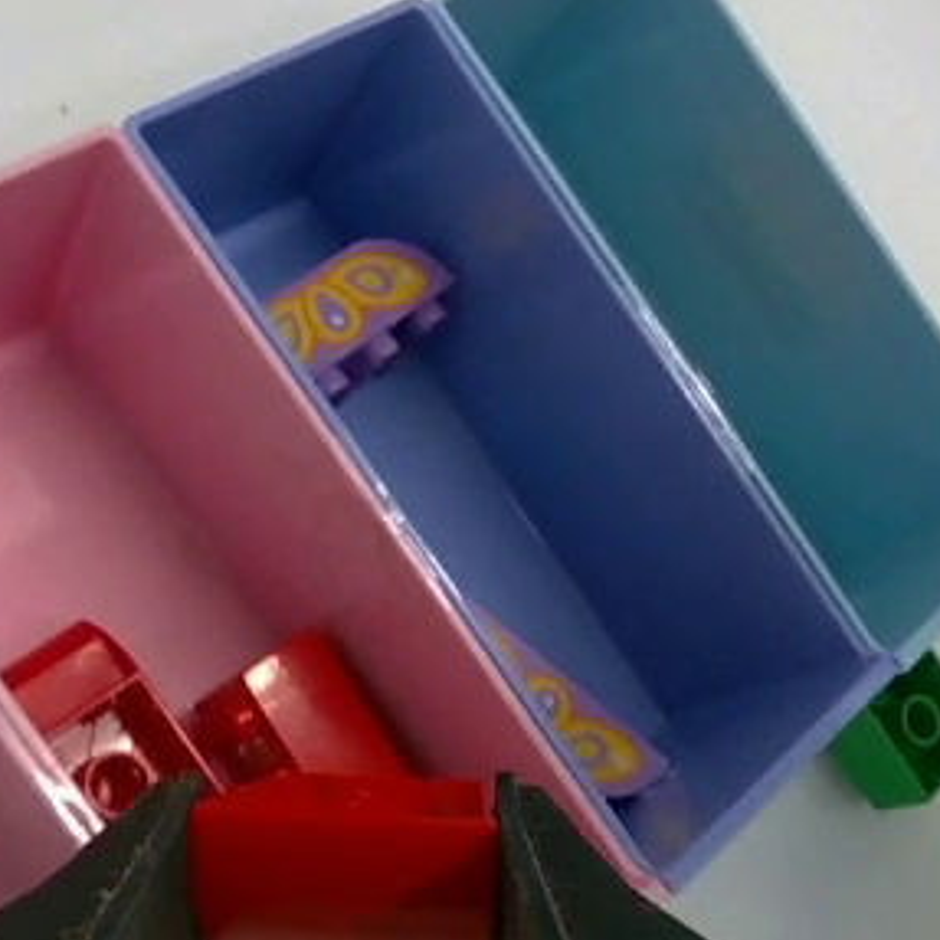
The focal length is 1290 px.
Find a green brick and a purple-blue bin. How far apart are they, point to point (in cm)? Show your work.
Green brick: at (902, 751), depth ~ 32.8 cm
Purple-blue bin: at (574, 486), depth ~ 29.9 cm
Offset across the image ~ 10.9 cm
Depth offset = 32.8 - 29.9 = 2.9 cm
Straight-line distance = sqrt(offset across the image**2 + depth offset**2) = sqrt(10.9**2 + 2.9**2) = 11.3 cm
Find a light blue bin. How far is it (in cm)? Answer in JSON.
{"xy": [627, 70], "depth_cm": 31.6}
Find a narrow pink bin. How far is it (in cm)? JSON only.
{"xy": [50, 404], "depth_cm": 27.6}
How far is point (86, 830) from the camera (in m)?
0.19
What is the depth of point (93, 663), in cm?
24.8
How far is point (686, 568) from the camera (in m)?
0.29
